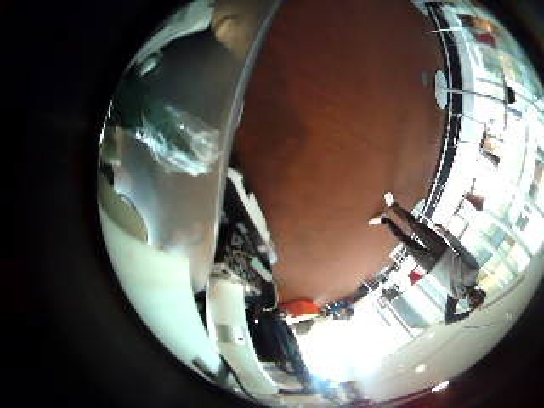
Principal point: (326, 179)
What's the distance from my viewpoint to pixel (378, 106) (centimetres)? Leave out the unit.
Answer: 100.8
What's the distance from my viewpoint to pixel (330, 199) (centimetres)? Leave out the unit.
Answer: 121.6
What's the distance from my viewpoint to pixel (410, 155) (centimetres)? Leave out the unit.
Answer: 147.2
